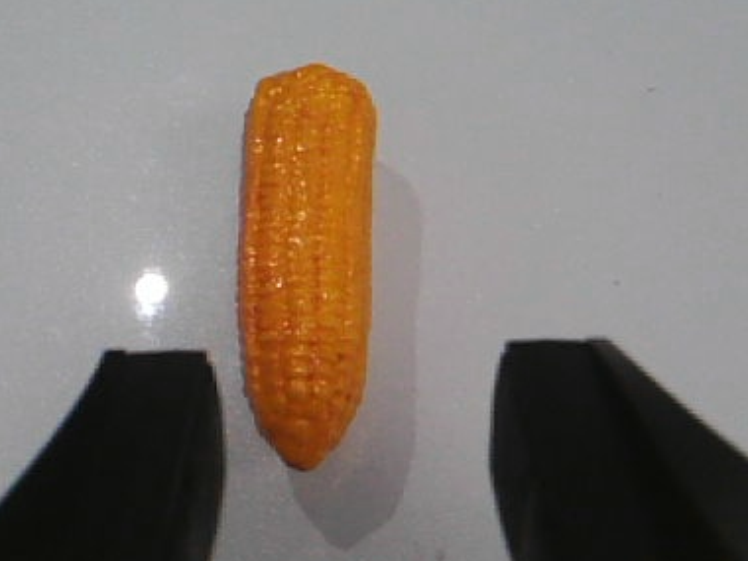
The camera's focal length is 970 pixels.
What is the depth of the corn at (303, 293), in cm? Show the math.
Physical size: about 13.3 cm
Opposite edges: (298, 467), (311, 66)
Apparent size = sqrt((311 - 298)^2 + (467 - 66)^2) = 401 px
Depth = focal length * physical size / apparent size = 970 * 13.3 / 401 = 32.2 cm
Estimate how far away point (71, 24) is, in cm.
42.0
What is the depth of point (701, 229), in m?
0.331
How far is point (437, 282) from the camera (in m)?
0.329
